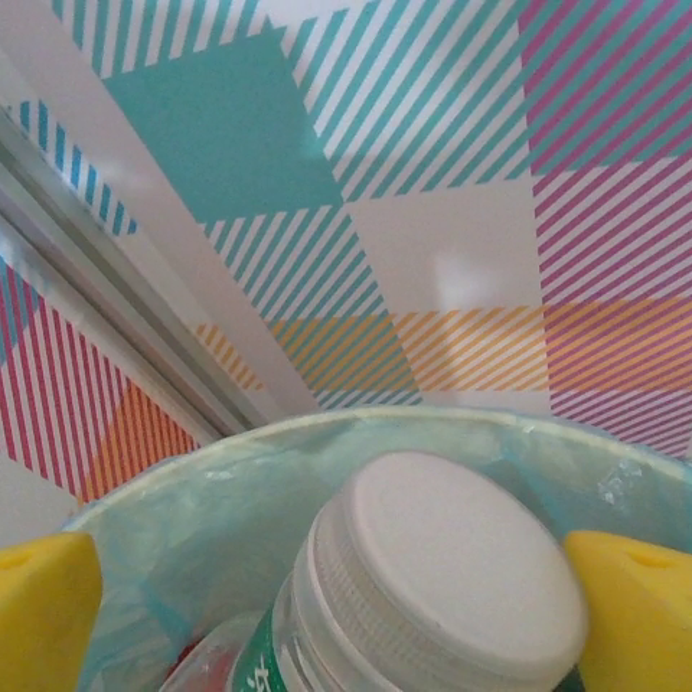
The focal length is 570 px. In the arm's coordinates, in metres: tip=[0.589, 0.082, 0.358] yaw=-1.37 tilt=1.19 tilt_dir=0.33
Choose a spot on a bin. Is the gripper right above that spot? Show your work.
Bin: pixel (562, 441)
Spot straight below the gripper: (328, 562)
Error right in the image: about 0.045 m
Error up in the image: about 0.033 m
Image right, in the arm's axes = (cos(yaw), sin(yaw)) = (cos(-1.37), sin(-1.37)) = (0.199, -0.980)
Image up, in the arm's axes = (-sin(yaw), cos(yaw)) = (0.980, 0.199)
Move = error right * image right + error up * image up = 0.045 * (0.199, -0.980) + 0.033 * (0.980, 0.199) = (0.041, -0.038) m
Goal = tip + move = (0.589, 0.082) + (0.041, -0.038) = (0.630, 0.044) m
Distance to move = sqrt(0.041^2 + (-0.038)^2) = 0.056 m
Lined up (within 0.02 m)? 0.056 >= 0.02, so no
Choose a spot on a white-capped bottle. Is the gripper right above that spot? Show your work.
White-capped bottle: pixel (447, 577)
Spot straight below the gripper: (328, 562)
Error right in the image: about 0.020 m
Error up in the image: about -0.007 m
Image right, in the arm's axes = (cos(yaw), sin(yaw)) = (cos(-1.37), sin(-1.37)) = (0.199, -0.980)
Image up, in the arm's axes = (-sin(yaw), cos(yaw)) = (0.980, 0.199)
Move = error right * image right + error up * image up = 0.020 * (0.199, -0.980) + (-0.007) * (0.980, 0.199) = (-0.003, -0.021) m
Goal = tip + move = (0.589, 0.082) + (-0.003, -0.021) = (0.586, 0.061) m
Distance to move = sqrt((-0.003)^2 + (-0.021)^2) = 0.021 m
Lined up (within 0.02 m)? 0.021 >= 0.02, so no
